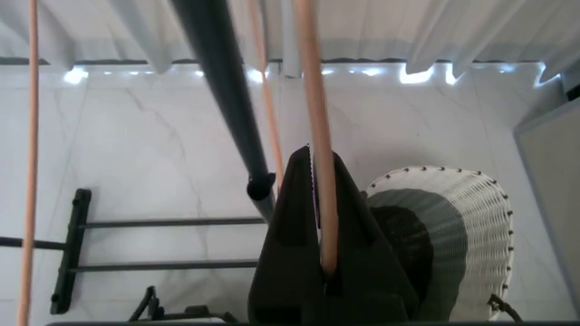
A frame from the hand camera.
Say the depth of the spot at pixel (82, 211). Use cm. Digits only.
102.3
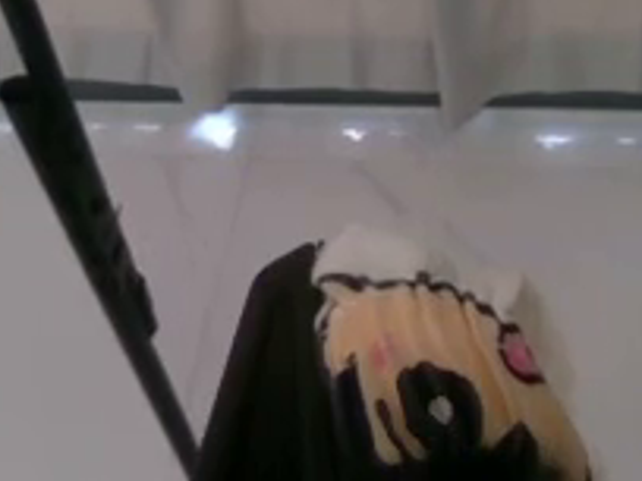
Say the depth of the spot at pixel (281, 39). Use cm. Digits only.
157.3
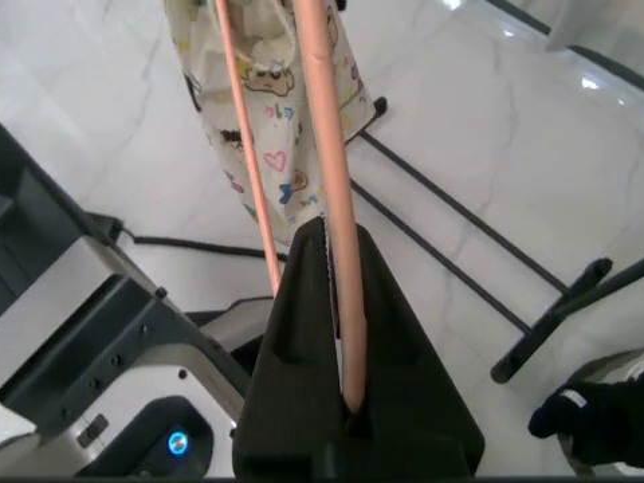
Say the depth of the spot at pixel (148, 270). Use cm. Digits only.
114.4
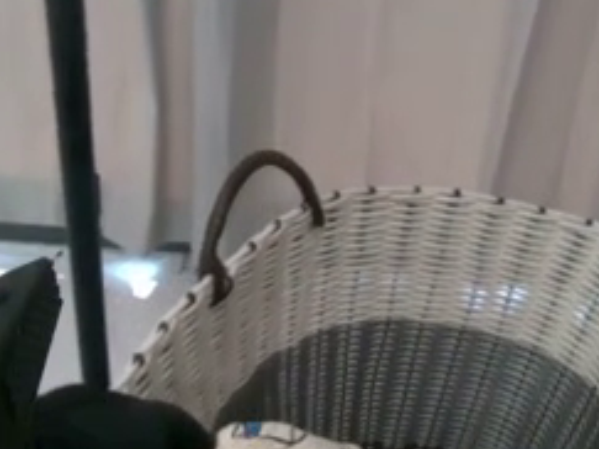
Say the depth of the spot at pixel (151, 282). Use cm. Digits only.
136.7
